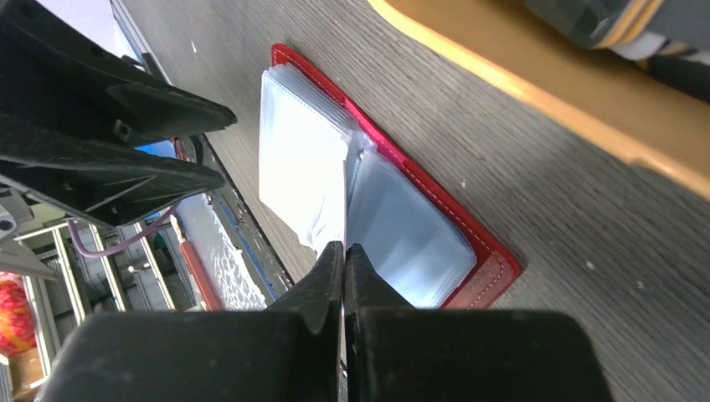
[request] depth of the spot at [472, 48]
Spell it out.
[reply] six centimetres
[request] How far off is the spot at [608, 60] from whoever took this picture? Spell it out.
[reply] six centimetres
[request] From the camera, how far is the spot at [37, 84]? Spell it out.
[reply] nineteen centimetres
